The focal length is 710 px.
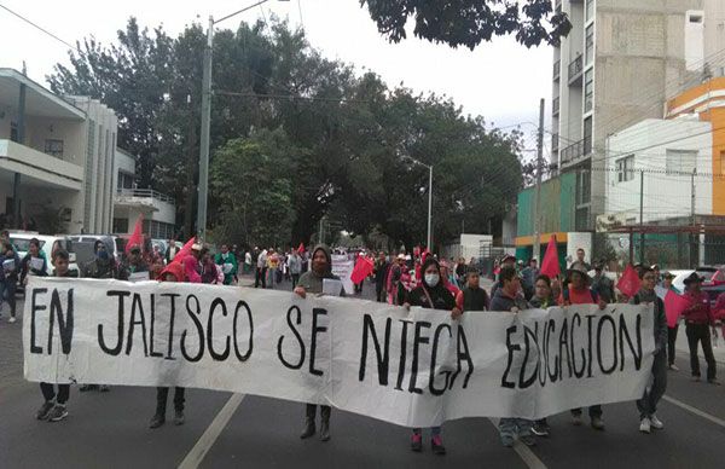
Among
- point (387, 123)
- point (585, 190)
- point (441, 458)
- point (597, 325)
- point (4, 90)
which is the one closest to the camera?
point (441, 458)

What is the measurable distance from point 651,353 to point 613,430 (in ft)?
3.01

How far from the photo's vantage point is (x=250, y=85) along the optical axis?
50.0 meters

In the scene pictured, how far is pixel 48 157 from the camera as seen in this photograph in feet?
112

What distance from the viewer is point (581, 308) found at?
7039 mm

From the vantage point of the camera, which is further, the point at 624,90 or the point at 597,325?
the point at 624,90

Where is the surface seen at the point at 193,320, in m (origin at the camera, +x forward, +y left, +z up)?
(6.66, 1.57, -0.81)

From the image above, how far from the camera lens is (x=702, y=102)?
35562mm

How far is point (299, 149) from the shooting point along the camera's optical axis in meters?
47.3

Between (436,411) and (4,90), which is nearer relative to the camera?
(436,411)

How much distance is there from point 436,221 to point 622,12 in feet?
79.3

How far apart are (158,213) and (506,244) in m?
27.4

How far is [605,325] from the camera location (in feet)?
23.6

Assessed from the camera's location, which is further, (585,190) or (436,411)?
(585,190)

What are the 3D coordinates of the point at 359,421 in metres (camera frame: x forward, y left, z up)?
(7.14, 0.03, -1.87)

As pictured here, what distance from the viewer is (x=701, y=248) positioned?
29703mm

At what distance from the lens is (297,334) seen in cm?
644

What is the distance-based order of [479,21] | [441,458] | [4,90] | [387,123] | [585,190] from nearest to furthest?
[441,458], [479,21], [4,90], [585,190], [387,123]

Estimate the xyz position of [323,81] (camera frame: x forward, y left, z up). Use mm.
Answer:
(52219, 2876, 11196)

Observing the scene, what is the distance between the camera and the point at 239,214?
36.9 m

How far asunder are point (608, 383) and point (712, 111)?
30.8 meters

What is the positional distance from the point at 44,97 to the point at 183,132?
16459 millimetres

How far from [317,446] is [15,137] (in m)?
37.1
